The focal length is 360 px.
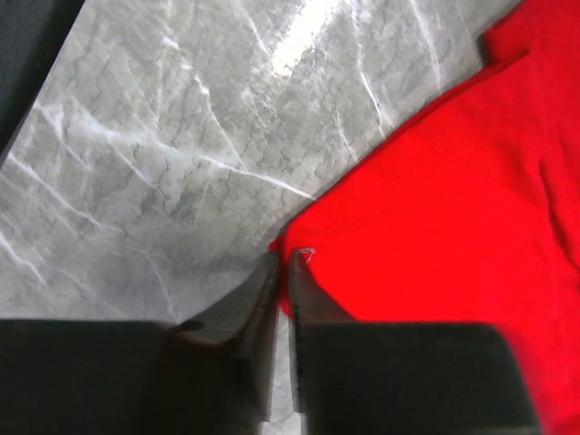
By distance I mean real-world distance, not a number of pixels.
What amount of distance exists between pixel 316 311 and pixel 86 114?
9.3 centimetres

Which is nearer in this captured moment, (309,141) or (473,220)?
(309,141)

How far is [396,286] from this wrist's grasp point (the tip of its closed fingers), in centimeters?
5.8

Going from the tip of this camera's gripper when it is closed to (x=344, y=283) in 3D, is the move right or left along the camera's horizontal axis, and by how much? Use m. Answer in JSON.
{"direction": "right", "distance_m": 0.027}

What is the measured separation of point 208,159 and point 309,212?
1.74 inches

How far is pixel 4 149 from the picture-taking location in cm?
10.8

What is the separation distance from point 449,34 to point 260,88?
7.6 cm

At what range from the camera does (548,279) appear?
0.197 meters

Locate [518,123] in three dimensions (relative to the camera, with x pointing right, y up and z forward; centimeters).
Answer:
(9.4, 3.9, 14.9)

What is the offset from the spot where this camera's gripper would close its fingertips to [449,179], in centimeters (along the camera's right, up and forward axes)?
(7.1, 3.4, 0.5)

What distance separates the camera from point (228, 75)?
118mm

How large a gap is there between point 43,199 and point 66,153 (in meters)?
0.018

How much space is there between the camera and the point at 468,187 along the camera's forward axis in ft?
0.520

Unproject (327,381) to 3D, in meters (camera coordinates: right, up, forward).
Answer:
(0.003, -0.014, 0.031)

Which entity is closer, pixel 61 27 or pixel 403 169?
pixel 61 27

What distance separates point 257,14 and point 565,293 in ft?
0.742

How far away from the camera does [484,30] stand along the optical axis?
139 millimetres

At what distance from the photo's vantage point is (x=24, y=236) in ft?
0.391

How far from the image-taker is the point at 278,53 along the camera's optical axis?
12.0cm

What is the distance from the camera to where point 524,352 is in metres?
0.223

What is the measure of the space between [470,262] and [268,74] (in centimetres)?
13.2

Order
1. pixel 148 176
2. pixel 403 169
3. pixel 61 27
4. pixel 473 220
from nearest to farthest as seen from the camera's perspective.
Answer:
1. pixel 61 27
2. pixel 148 176
3. pixel 403 169
4. pixel 473 220

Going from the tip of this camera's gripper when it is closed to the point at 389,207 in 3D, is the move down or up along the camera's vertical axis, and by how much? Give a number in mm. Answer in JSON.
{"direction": "up", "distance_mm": 22}

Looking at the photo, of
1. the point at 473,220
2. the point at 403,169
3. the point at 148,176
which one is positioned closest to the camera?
the point at 148,176

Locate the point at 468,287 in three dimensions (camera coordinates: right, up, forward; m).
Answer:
(0.088, -0.037, 0.183)

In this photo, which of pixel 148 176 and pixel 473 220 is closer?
pixel 148 176

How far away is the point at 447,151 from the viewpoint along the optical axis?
0.148 metres
